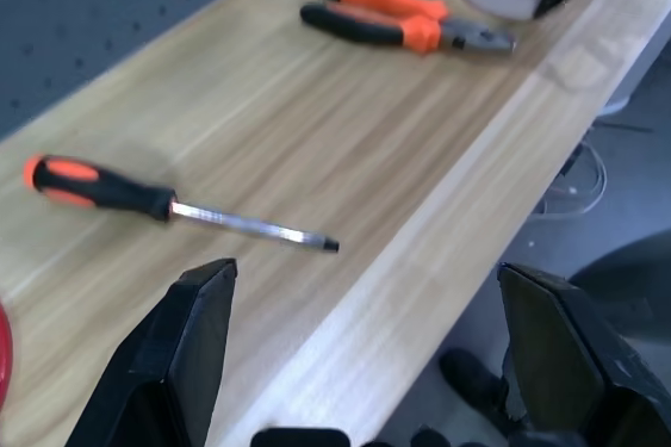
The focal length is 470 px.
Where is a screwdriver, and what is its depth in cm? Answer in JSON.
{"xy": [69, 180], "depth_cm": 25.3}
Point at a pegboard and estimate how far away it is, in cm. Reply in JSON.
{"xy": [41, 30], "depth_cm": 27.9}
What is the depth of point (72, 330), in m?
0.231
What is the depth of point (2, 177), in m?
0.279
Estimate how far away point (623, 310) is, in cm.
38.7
